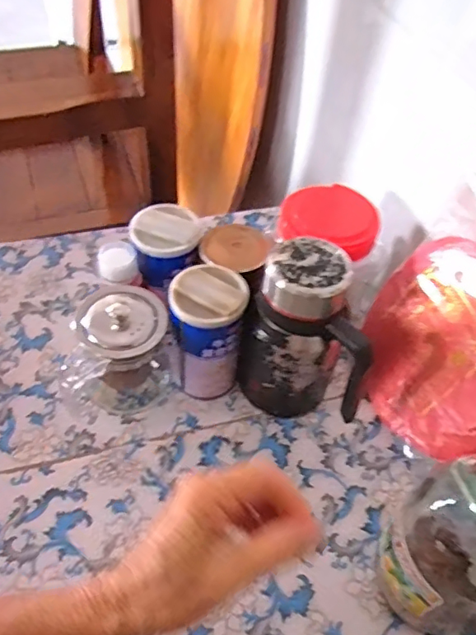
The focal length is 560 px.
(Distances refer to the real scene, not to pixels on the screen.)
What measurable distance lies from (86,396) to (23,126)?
1.210 feet

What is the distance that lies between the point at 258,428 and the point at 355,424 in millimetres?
95

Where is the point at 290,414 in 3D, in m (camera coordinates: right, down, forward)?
(0.049, 0.091, 0.523)

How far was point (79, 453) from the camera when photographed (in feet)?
1.642

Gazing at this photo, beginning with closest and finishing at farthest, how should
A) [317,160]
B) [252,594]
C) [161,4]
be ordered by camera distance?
[252,594], [161,4], [317,160]

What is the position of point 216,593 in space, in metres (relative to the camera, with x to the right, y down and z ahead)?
(-0.011, 0.137, 0.276)

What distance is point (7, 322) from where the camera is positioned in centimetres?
58.6

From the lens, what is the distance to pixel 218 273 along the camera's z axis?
0.479m

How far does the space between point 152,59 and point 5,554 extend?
56.2 cm

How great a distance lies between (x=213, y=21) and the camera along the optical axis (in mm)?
900

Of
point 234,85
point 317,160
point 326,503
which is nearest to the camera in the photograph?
point 326,503

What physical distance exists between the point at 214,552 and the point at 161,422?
0.254 m

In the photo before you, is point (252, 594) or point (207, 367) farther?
point (207, 367)

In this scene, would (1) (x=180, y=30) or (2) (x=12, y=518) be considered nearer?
(2) (x=12, y=518)

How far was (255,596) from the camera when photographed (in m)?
0.432

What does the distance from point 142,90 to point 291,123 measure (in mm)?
220

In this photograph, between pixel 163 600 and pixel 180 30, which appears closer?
pixel 163 600

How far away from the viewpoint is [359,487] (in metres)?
0.495

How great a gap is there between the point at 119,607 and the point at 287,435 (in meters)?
0.274

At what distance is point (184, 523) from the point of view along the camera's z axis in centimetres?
28.0

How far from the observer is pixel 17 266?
64.0cm

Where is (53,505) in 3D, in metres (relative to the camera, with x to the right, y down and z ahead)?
(-0.155, 0.157, 0.466)

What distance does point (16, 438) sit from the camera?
19.77 inches
